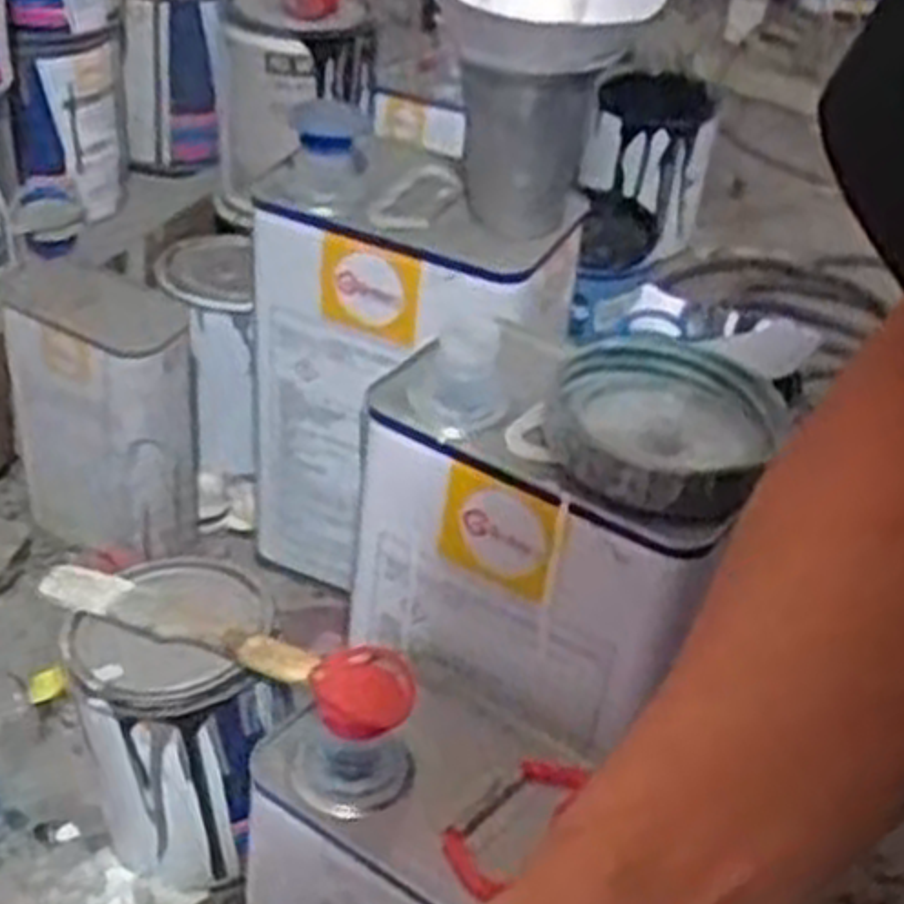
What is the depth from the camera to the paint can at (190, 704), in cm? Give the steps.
Edge pixels: (147, 562), (226, 886)
True size across the view: about 16.5 cm
Size in the image = sqrt((226 - 147)^2 + (886 - 562)^2) = 333 px
Focal length: about 1450 px
Depth = focal length * true size / size in the image = 1450 * 16.5 / 333 = 71.8 cm
